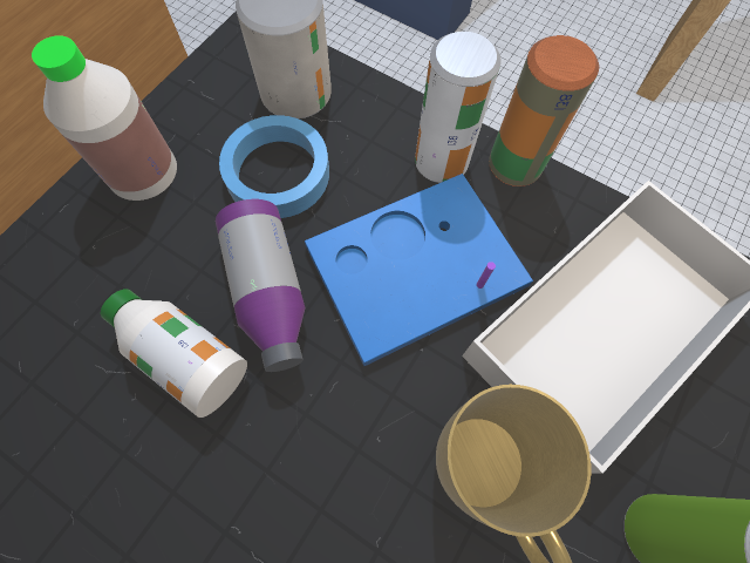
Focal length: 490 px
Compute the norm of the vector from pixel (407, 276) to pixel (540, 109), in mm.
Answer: Approx. 169 millimeters.
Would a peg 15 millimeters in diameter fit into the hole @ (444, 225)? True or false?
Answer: False.
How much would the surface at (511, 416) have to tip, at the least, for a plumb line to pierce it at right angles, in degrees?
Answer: Approx. 84°.
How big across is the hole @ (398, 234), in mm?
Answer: Approx. 50 millimeters.
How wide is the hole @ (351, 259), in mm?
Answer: Approx. 28 millimeters.
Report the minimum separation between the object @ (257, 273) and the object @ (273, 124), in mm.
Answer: Approx. 7 millimeters.
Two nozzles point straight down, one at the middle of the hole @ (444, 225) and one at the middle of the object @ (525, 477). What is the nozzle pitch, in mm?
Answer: Approx. 201 millimeters.
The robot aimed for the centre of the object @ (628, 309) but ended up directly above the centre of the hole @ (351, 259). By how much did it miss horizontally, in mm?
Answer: Approx. 223 millimeters.
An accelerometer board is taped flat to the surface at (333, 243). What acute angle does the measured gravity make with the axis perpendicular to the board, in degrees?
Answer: Approx. 0°.
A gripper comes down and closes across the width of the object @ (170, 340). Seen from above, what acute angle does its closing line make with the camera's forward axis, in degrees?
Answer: Approx. 36°.
